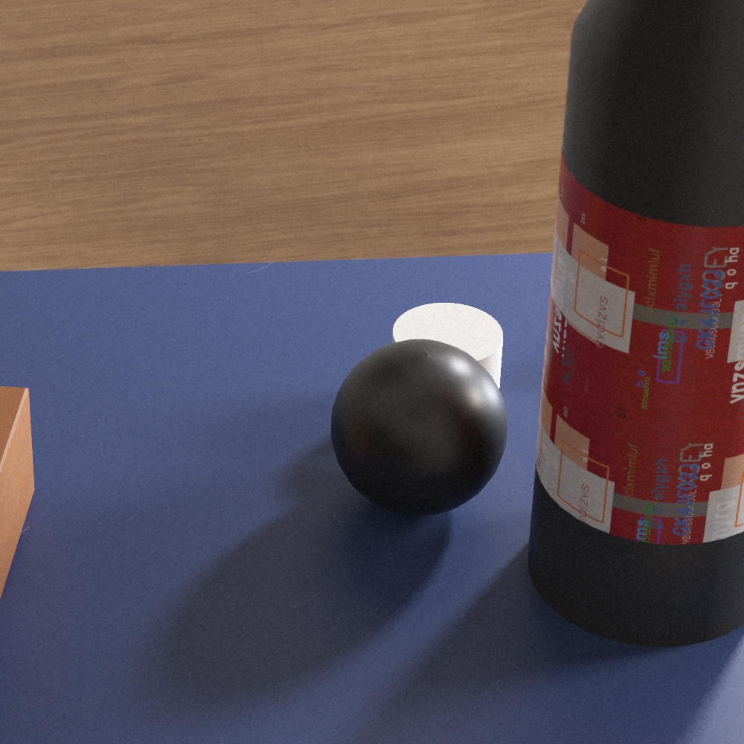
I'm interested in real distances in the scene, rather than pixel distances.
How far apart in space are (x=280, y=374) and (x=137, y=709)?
177 mm

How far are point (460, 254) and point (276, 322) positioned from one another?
106.60 inches

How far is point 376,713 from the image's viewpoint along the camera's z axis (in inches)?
29.39

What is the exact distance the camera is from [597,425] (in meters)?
0.737

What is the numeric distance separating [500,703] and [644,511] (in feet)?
0.233

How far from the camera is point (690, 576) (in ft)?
2.492

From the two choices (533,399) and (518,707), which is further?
(533,399)

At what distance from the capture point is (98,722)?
2.427 ft

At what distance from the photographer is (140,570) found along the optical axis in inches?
31.38

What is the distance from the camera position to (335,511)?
82.5cm

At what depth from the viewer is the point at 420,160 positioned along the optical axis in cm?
382.8

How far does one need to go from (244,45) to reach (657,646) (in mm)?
3406

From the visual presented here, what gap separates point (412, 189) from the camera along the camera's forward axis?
3757mm

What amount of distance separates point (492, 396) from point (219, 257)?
9.196 feet

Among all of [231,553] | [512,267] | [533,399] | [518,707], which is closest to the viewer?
[518,707]

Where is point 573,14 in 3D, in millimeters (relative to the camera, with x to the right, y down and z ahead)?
(337, -596, 4239)

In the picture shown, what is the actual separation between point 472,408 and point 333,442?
0.048 m

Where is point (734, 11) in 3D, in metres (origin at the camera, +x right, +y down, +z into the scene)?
(0.095, -0.094, 0.663)

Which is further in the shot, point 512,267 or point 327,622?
point 512,267

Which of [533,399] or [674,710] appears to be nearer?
[674,710]

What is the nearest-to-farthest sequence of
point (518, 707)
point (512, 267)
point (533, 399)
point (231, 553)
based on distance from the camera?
point (518, 707) → point (231, 553) → point (533, 399) → point (512, 267)

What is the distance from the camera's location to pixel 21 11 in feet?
13.739

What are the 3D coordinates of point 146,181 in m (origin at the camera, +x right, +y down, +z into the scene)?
(-0.332, -0.280, 3.752)
